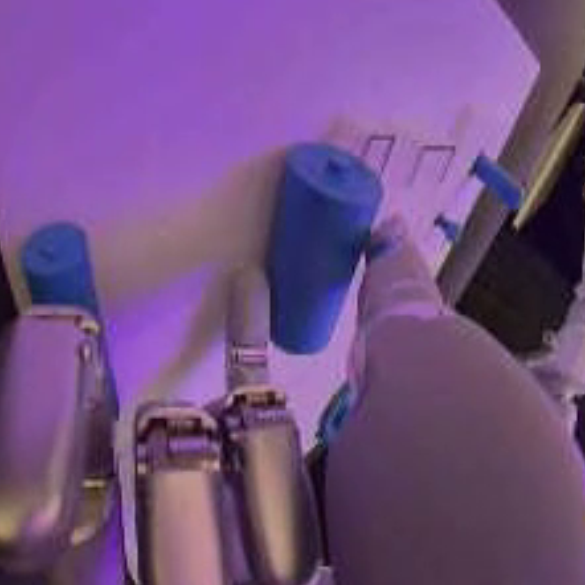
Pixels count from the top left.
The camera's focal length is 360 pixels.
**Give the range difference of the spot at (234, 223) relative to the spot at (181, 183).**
around 2.3cm

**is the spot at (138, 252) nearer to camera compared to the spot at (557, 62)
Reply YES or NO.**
YES

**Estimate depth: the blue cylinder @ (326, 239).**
around 11.0cm

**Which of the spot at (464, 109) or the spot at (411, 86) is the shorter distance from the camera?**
the spot at (411, 86)

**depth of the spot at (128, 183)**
around 8.2cm

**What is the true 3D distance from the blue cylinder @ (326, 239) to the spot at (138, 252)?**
around 5.5cm

